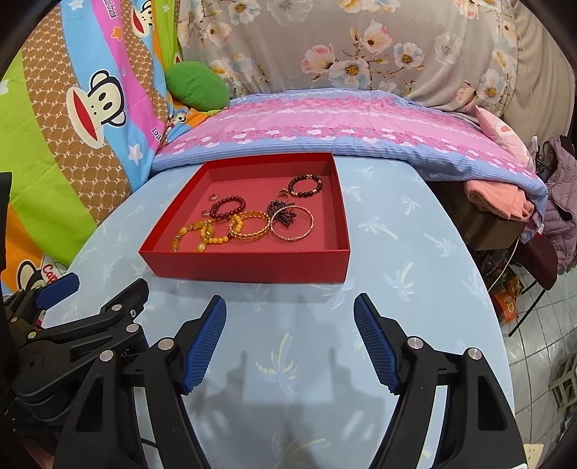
Q: How far does the camera sit from the surface at <426, 153>? Answer in a sentence.
A: As far as I can tell, the surface at <426, 153> is 41.1 centimetres from the camera.
Q: What depth would a depth sensor at the camera report for the surface at <212, 218>? Answer in a sentence.
A: The z-distance from the camera to the surface at <212, 218> is 32.3 centimetres.
Q: Is the surface at <190, 416> nearer the camera than the surface at <297, 69>, or is it the reverse? Answer in a sentence.
A: From the camera's viewpoint, the closer of the surface at <190, 416> and the surface at <297, 69> is the surface at <190, 416>.
